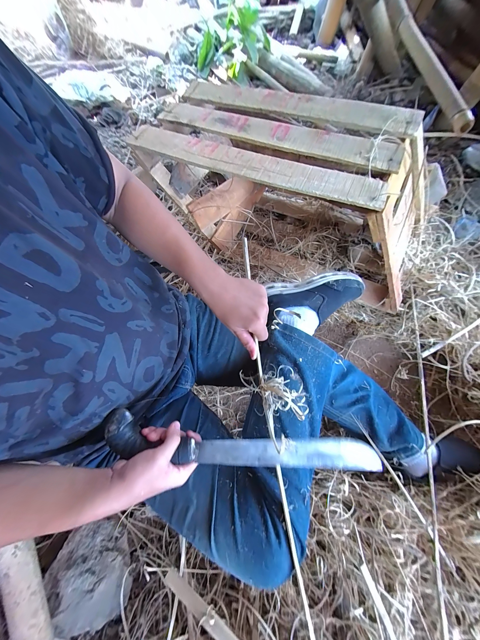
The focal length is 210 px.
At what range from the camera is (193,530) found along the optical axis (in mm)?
302

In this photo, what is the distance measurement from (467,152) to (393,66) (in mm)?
538

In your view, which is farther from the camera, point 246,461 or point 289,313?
point 289,313

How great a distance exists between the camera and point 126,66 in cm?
125.5

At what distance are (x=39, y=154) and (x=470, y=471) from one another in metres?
0.919

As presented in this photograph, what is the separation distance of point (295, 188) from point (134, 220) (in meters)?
0.317

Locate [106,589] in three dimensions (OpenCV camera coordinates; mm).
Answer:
(-258, 523, 402)

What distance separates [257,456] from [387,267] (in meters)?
0.497

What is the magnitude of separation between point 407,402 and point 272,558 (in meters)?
0.575

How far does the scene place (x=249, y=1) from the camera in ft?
3.517

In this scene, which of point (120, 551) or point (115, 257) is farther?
point (120, 551)

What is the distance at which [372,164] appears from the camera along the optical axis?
1.424ft

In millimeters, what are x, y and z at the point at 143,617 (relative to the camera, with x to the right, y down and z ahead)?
(-198, 609, 425)

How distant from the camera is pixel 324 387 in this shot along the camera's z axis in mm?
423

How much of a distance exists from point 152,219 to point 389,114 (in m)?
0.598

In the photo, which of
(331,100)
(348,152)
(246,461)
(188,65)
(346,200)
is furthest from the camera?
(188,65)

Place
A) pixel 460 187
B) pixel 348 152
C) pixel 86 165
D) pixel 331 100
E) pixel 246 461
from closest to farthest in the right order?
pixel 86 165
pixel 246 461
pixel 348 152
pixel 331 100
pixel 460 187

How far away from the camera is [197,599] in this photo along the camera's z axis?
14.63 inches

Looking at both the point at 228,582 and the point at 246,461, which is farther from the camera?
the point at 228,582

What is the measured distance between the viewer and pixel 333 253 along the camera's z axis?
68.6cm

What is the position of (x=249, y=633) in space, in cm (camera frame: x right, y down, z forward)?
(1.6, 56.1, 37.2)

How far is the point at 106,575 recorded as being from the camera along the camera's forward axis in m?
0.406

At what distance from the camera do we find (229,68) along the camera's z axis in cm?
111.8
